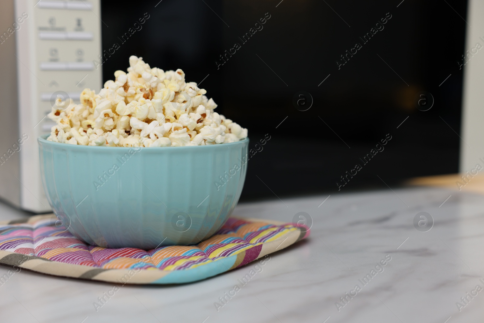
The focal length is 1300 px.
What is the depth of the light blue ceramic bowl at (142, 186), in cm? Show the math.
Opposite edges: (41, 181), (244, 182)
Real size ≈ 14.9 cm
Apparent size = √((244 - 41)² + (182 - 181)²) = 203 px
Distance = focal length × real size / apparent size = 1300 × 14.9 / 203 = 95.4 cm
